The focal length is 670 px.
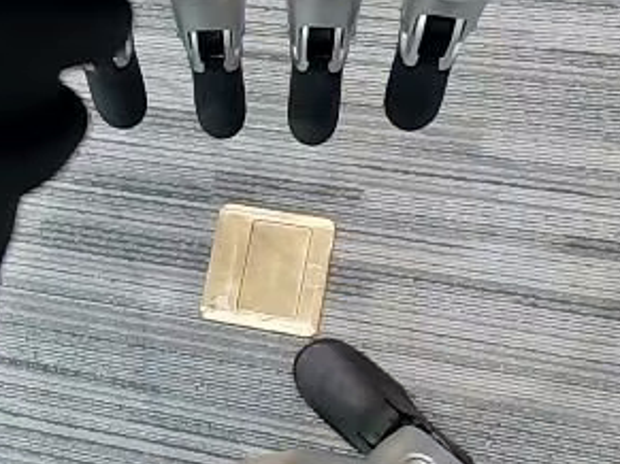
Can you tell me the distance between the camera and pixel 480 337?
1.897 feet

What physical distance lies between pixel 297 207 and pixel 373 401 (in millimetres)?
185

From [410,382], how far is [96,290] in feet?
0.96

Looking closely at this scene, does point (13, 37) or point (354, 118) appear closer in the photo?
point (13, 37)

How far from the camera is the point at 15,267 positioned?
61.7 cm

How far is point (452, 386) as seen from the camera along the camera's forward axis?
1.876ft

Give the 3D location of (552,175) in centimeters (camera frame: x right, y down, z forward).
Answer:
(20.8, -4.7, 60.3)

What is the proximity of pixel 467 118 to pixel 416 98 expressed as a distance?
0.46 meters

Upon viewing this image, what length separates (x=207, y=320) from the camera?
1.937 feet

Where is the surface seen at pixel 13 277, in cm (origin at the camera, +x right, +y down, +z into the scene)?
(-27.9, 4.3, 61.5)

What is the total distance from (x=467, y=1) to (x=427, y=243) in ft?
1.51

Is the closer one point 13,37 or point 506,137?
point 13,37

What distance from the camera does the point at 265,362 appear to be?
1.924ft

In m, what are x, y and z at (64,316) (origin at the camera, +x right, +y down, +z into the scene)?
(-0.226, 0.078, 0.601)

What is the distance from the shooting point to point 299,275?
0.60 meters

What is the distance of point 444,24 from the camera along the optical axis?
0.16m

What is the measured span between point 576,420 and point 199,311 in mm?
333

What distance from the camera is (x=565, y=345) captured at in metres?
0.57

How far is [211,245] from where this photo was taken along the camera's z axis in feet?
1.98

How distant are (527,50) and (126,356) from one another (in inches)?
17.67
